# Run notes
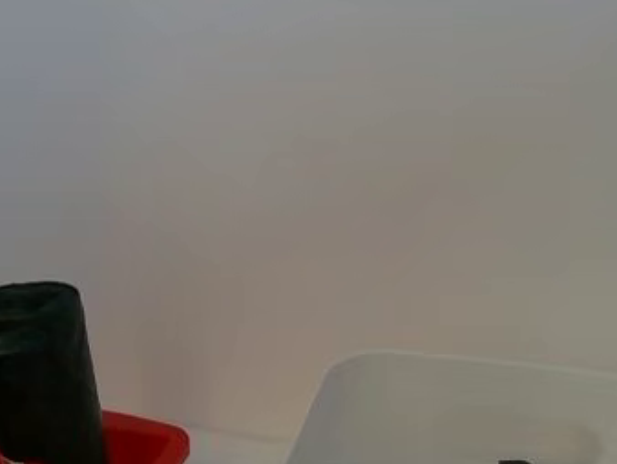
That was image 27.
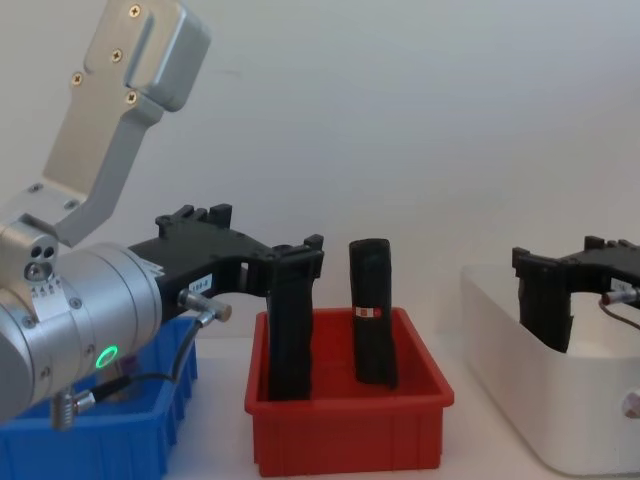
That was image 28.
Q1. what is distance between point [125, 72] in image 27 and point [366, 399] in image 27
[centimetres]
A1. Just about 22.6 centimetres.

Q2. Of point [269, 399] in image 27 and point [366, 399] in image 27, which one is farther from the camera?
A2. Point [269, 399] in image 27 lies farther out.

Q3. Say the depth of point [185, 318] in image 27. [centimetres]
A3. It's roughly 46.2 centimetres from the lens.

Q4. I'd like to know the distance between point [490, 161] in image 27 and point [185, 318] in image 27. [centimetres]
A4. About 21.5 centimetres, straight-line.

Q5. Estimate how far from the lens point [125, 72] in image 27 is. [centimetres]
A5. Estimated at 41.5 centimetres.

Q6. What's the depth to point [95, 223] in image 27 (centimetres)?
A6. I'd estimate 45.4 centimetres.

